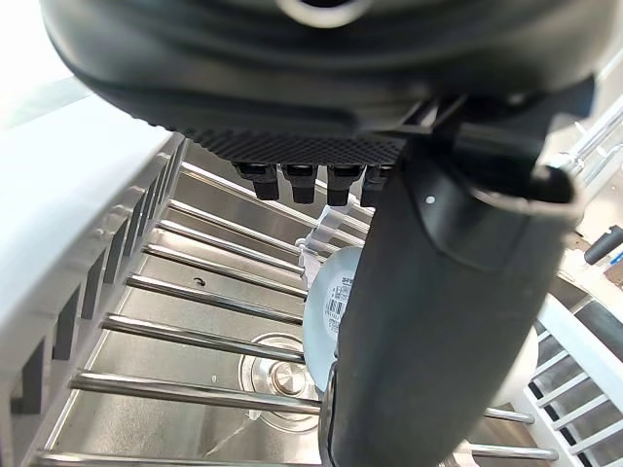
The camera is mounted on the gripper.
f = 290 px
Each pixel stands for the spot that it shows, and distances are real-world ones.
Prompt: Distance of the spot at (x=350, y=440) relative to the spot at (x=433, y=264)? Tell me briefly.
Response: Best guess: 4.9 centimeters.

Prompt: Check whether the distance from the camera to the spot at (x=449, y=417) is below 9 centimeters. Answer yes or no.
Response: Yes.

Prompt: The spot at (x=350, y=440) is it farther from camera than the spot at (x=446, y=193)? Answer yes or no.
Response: Yes.

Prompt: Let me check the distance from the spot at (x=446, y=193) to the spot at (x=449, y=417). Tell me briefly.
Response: ~4.4 centimeters

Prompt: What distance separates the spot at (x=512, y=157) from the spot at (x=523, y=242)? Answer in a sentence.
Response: It's about 1.4 centimeters.

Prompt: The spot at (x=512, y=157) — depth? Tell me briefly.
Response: Maybe 4.5 centimeters.

